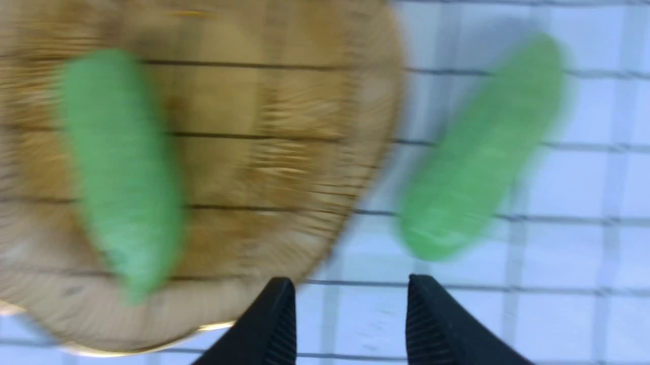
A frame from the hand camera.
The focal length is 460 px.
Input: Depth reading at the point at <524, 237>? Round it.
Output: 10 inches.
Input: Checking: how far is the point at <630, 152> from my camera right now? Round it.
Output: 10 inches.
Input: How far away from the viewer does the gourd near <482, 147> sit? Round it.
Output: 8 inches.
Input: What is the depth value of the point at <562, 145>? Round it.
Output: 10 inches.
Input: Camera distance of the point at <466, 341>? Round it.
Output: 3 inches.
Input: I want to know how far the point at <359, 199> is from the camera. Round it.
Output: 10 inches.
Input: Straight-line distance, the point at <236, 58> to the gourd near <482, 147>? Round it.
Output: 6 inches.
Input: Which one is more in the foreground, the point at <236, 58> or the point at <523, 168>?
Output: The point at <523, 168>.
